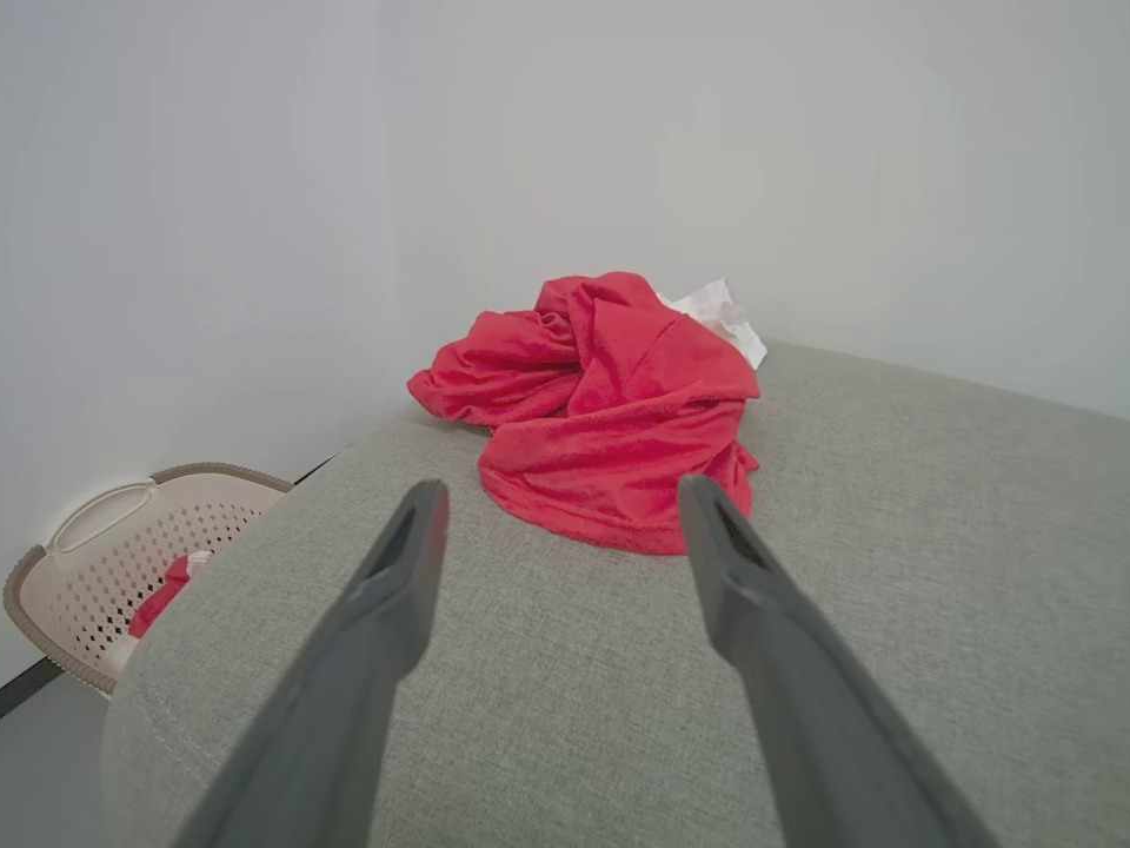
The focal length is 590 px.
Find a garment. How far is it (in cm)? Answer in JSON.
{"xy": [605, 413], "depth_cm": 30.8}
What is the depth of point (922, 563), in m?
0.282
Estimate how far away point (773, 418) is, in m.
0.395
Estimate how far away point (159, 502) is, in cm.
72.3
